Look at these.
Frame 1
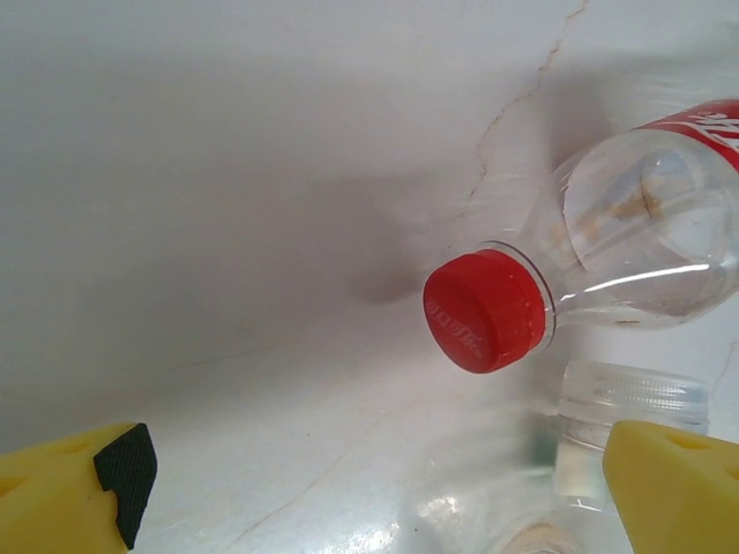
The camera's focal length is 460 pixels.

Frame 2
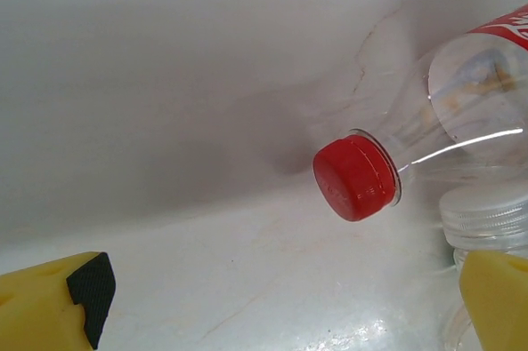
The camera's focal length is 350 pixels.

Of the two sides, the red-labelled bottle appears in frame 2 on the right.
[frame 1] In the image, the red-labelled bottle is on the right.
